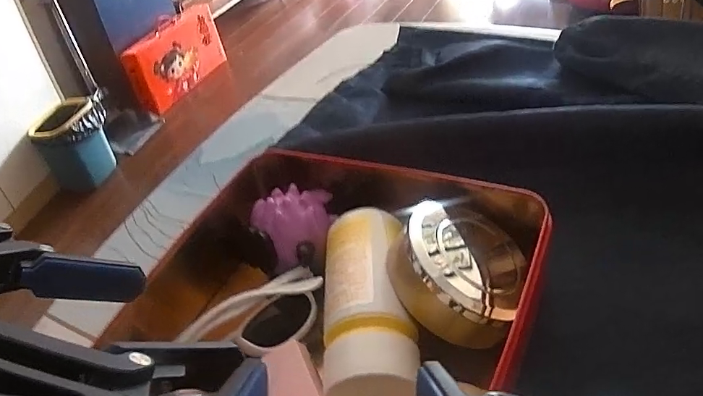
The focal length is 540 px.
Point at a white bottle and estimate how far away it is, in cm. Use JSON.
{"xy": [369, 333], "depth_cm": 23.2}
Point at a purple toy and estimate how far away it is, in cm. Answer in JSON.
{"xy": [296, 218], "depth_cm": 29.3}
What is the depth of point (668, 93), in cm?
35.9
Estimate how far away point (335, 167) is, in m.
0.309
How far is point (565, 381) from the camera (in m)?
0.250
